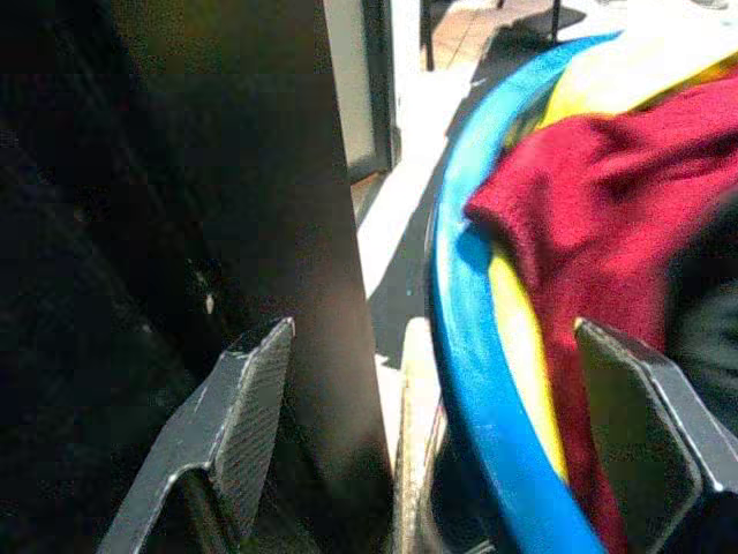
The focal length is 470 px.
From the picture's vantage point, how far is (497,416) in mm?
109

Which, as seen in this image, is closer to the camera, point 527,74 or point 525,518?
point 525,518

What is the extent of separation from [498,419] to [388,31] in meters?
0.915

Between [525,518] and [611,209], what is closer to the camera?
[525,518]

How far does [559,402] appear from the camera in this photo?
4.88 inches

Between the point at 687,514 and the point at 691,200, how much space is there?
0.296 feet

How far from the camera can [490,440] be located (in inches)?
4.17

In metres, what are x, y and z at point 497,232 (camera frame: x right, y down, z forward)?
(0.036, -0.013, 0.138)

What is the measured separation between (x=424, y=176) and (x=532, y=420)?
95.8cm

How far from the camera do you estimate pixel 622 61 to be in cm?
18.2

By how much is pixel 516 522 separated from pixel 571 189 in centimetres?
9.4

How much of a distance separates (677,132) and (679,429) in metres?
0.107

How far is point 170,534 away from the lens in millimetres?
65

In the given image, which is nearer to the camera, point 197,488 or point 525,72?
point 197,488

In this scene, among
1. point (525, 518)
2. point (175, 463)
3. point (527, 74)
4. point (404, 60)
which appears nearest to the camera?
point (175, 463)

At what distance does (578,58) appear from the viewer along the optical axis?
0.199 m

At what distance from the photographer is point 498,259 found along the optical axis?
0.137 meters

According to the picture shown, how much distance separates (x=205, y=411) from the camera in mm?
75

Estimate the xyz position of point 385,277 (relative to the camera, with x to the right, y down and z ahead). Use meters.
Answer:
(0.021, 0.001, 0.861)

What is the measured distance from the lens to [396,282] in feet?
2.797

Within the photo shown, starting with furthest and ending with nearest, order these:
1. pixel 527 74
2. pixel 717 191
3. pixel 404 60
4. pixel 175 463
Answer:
pixel 404 60, pixel 527 74, pixel 717 191, pixel 175 463

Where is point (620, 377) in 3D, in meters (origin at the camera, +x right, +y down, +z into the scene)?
(0.046, 0.019, 0.089)

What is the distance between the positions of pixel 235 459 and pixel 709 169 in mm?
148
